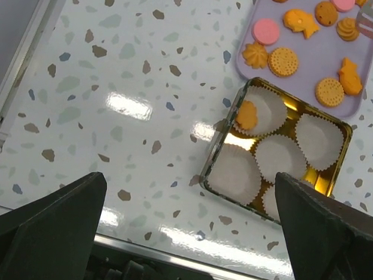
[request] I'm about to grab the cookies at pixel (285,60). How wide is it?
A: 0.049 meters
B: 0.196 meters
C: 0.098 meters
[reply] A
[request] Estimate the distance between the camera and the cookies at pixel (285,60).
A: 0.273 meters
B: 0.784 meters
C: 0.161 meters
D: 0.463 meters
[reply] D
